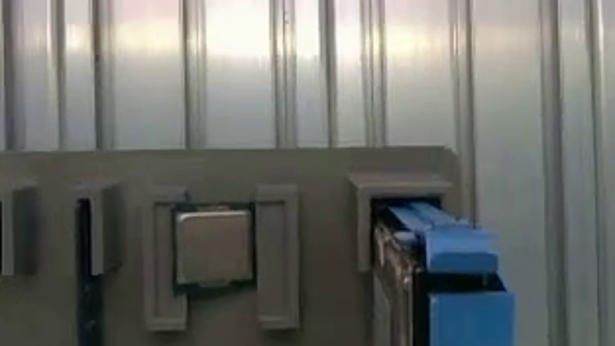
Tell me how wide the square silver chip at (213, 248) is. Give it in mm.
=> About 32 mm, judging by the image.
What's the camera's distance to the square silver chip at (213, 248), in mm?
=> The square silver chip at (213, 248) sits about 329 mm away.
